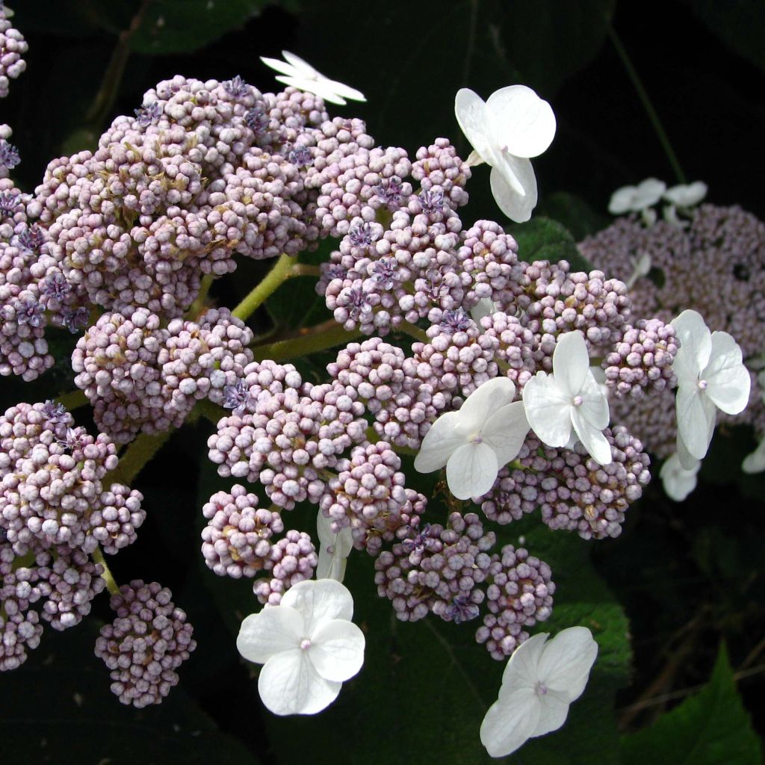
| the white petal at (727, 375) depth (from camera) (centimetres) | 32.4 |
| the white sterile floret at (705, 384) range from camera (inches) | 12.5 |
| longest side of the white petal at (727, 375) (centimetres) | 1.7 |
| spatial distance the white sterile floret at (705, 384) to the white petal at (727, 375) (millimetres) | 8 |
